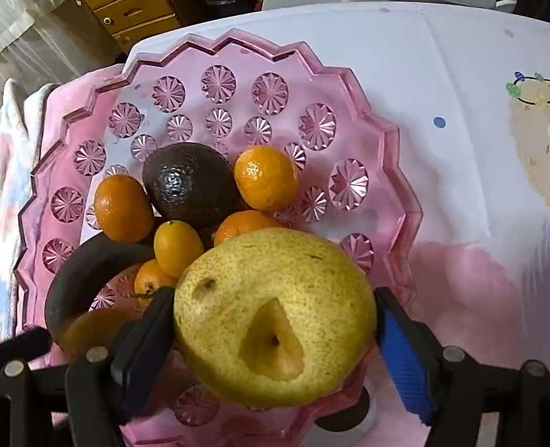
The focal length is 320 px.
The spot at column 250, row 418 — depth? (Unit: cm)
13.8 cm

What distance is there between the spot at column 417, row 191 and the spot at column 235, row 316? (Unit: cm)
17.3 cm

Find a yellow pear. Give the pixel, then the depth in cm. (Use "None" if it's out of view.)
column 253, row 306, 8.9 cm

